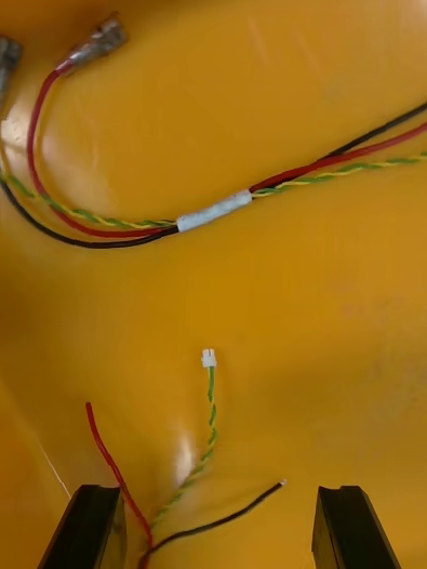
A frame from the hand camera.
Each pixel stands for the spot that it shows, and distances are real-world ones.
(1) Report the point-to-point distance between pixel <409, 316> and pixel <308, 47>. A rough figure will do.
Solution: It's about 3 inches.
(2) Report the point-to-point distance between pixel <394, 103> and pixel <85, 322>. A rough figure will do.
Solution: It's about 5 inches.
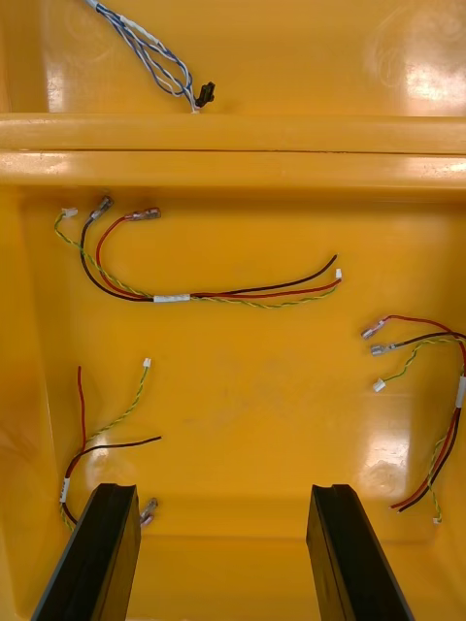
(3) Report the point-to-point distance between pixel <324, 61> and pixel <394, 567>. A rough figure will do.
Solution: It's about 14 inches.
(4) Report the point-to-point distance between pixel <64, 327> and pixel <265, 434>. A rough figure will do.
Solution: It's about 6 inches.
